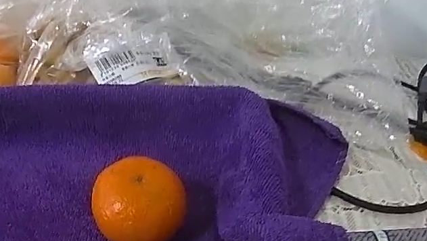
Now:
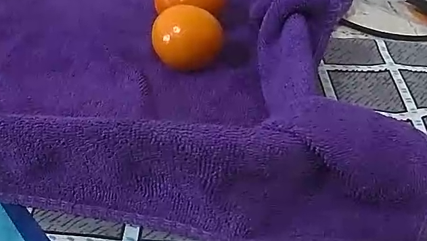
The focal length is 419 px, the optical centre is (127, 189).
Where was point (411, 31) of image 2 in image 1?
[415, 193]
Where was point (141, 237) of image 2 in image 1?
out of view
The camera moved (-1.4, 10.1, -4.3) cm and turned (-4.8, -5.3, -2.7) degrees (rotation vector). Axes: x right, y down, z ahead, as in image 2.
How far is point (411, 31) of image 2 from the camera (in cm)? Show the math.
Match in image 1: (415, 193)
Lens distortion: too large to triangulate
Depth: about 22.1 cm
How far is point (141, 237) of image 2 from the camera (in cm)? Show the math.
Match in image 1: out of view, so can't triangulate
Depth: about 14.4 cm
